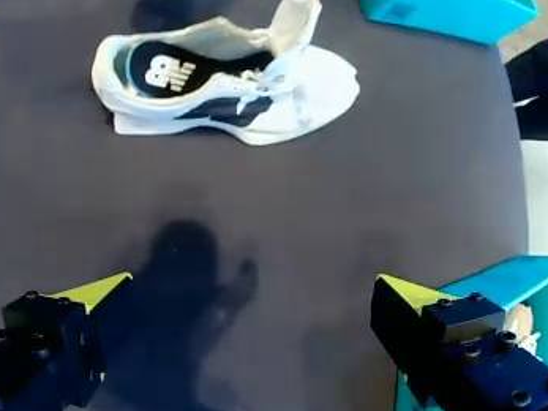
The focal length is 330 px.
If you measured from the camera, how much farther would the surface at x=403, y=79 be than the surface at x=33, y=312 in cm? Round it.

approximately 37 cm

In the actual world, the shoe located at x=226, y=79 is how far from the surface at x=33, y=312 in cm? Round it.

approximately 24 cm

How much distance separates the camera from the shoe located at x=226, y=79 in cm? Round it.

approximately 26 cm

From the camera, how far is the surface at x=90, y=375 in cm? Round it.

approximately 7 cm

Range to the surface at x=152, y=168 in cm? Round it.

approximately 35 cm

